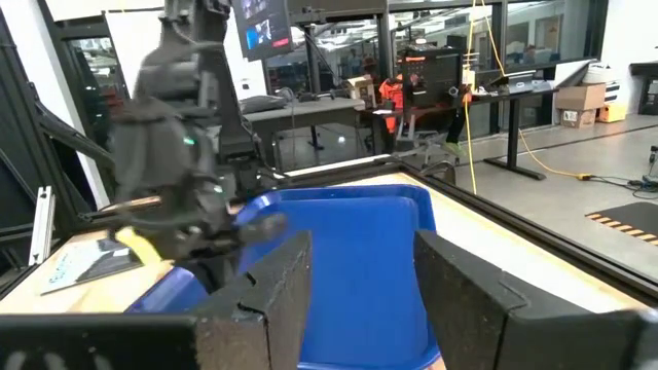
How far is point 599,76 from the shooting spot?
12.923 ft

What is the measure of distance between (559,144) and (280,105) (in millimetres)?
3696

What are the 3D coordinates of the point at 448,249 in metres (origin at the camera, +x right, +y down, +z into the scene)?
(0.030, 0.017, 0.088)

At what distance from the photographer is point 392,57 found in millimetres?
3538

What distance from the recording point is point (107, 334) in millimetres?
34

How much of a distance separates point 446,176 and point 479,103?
2081 millimetres

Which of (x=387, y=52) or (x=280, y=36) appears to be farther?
(x=387, y=52)

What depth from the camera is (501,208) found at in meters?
0.527

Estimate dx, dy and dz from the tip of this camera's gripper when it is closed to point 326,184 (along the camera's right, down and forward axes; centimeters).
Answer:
(-3.3, -2.2, 66.1)

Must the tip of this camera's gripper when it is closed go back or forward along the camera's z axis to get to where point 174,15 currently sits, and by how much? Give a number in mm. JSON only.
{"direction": "forward", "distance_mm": 280}

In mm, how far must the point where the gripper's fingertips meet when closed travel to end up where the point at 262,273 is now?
45

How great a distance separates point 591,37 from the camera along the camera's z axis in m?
3.928

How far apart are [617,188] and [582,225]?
2.532ft

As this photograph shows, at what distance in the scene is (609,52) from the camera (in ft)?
12.723

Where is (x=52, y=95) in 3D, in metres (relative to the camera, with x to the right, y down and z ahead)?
(-2.451, -0.785, 2.852)

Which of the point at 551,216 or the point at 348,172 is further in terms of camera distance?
the point at 551,216

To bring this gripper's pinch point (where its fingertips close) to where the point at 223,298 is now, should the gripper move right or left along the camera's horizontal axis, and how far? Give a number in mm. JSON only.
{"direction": "left", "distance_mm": 32}

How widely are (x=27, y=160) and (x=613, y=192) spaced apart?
327.6cm

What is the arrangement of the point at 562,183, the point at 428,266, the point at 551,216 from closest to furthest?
1. the point at 428,266
2. the point at 551,216
3. the point at 562,183

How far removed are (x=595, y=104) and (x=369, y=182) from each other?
4583 mm

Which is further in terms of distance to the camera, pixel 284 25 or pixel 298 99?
pixel 298 99

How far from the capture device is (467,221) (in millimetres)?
523

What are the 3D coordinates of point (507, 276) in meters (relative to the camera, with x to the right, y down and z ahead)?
(0.037, 0.020, 0.072)

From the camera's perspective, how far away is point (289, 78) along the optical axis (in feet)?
9.948

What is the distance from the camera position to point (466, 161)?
3497 millimetres

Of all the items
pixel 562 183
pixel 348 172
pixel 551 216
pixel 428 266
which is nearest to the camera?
pixel 428 266

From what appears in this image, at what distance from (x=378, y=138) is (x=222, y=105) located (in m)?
2.318
